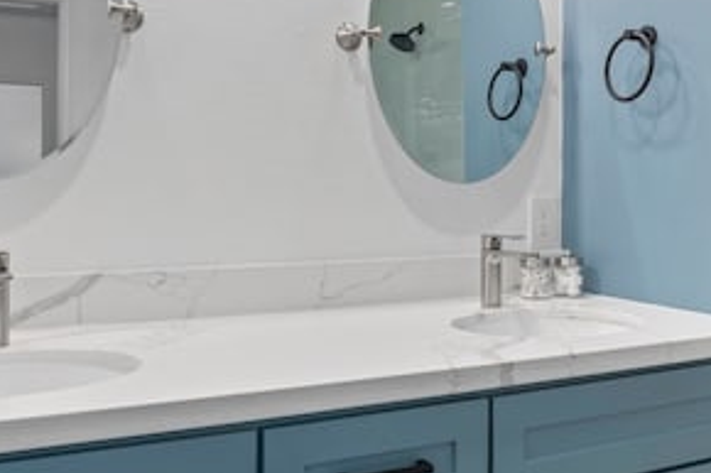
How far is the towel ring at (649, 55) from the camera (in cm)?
189.2
